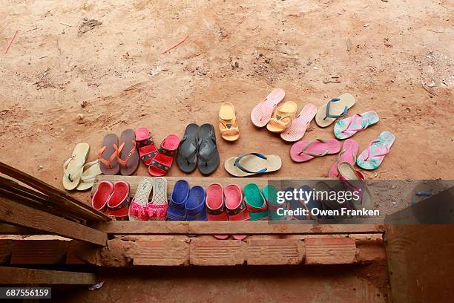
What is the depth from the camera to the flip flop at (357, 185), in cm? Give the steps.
Edge pixels: (343, 162), (367, 209)
True span across the view ~ 41.1 cm
Span in the image = sqrt((367 - 343)**2 + (209 - 162)**2) = 53 px
Focal length ~ 340 px
Depth = focal length * true span / span in the image = 340 * 41.1 / 53 = 263.7 cm
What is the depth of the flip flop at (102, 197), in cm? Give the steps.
Edge pixels: (108, 180), (96, 209)
True span across the view ~ 24.6 cm
Span in the image = sqrt((108 - 96)**2 + (209 - 180)**2) = 31 px
Depth = focal length * true span / span in the image = 340 * 24.6 / 31 = 269.8 cm
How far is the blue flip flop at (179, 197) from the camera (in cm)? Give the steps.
Edge pixels: (181, 179), (175, 220)
True span across the view ~ 31.5 cm
Span in the image = sqrt((181 - 175)**2 + (220 - 179)**2) = 41 px
Depth = focal length * true span / span in the image = 340 * 31.5 / 41 = 261.2 cm
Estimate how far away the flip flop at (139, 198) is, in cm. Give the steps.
Edge pixels: (143, 177), (137, 220)
True span across the view ~ 33.1 cm
Span in the image = sqrt((143 - 137)**2 + (220 - 177)**2) = 43 px
Depth = focal length * true span / span in the image = 340 * 33.1 / 43 = 261.7 cm
